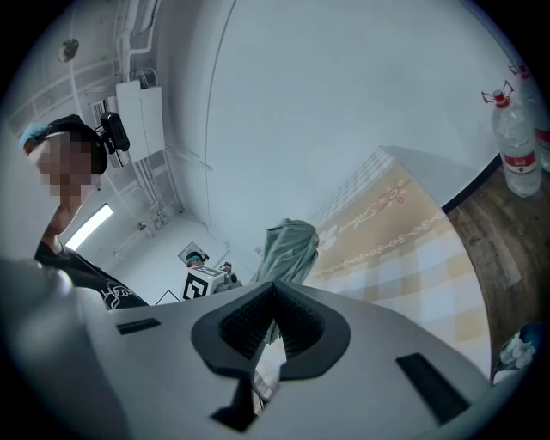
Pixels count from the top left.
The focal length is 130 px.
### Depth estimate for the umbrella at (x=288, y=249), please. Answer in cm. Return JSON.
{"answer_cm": 18.8}

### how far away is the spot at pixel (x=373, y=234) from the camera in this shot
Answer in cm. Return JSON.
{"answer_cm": 27.5}

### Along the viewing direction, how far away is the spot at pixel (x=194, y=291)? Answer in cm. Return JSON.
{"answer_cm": 18.9}

